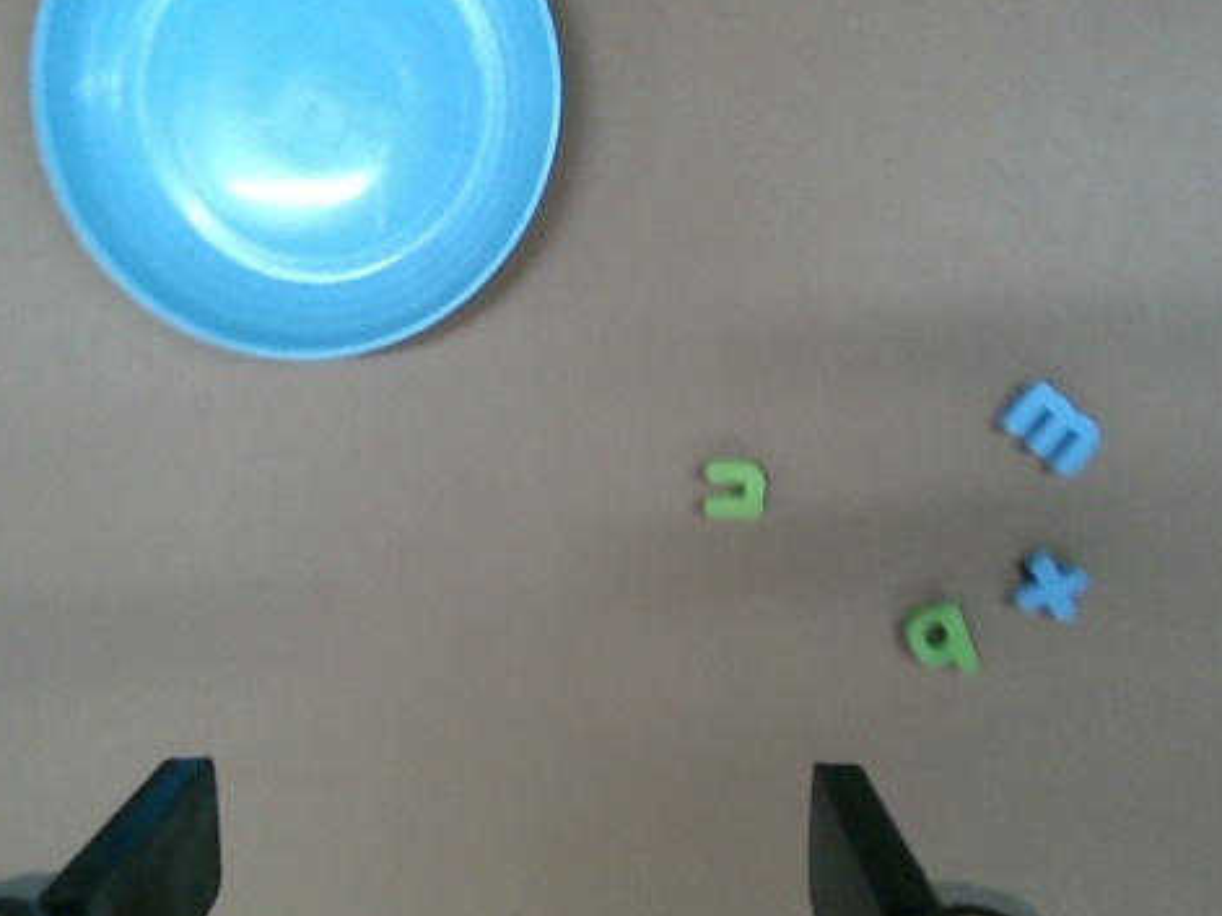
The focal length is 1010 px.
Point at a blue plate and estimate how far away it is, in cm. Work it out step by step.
Position in the image: (297, 81)
Endpoints: (31, 48), (560, 119)
Span in the image = sqrt((560 - 31)^2 + (119 - 48)^2) = 534 px
Real span: about 19.9 cm
Distance = focal length * real span / span in the image = 1010 * 19.9 / 534 = 37.6 cm
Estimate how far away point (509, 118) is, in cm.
39.1
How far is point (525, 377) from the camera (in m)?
0.416
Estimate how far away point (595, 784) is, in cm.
44.2
